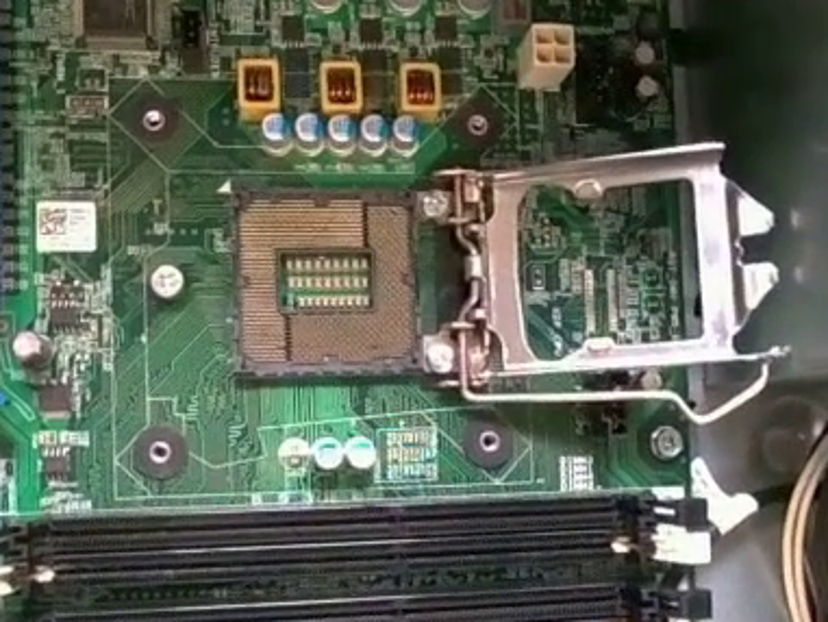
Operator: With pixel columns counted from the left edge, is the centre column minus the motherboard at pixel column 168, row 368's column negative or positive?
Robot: positive
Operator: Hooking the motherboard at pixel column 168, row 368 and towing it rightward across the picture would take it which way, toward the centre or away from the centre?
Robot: toward the centre
